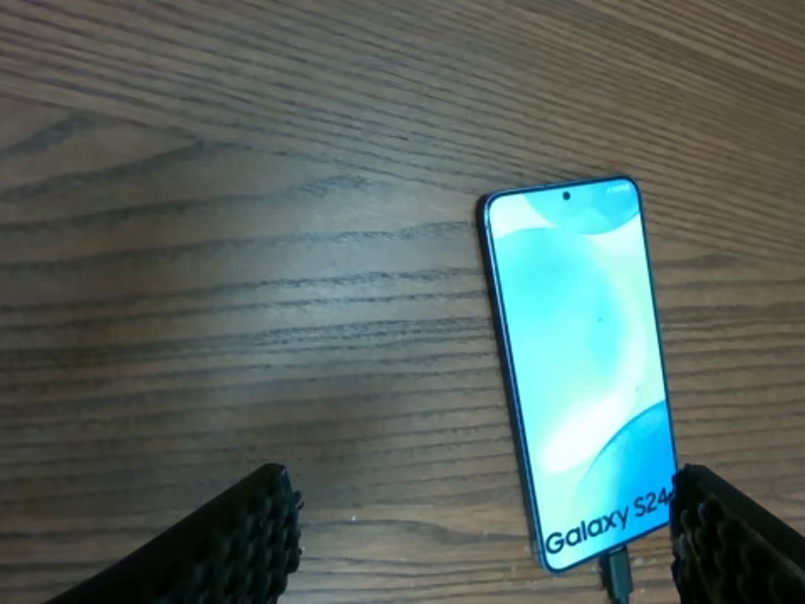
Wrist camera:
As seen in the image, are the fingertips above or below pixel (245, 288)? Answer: below
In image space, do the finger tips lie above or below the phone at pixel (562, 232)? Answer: below
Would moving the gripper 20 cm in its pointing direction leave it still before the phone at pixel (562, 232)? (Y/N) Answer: N
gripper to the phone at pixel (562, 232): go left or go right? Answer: right
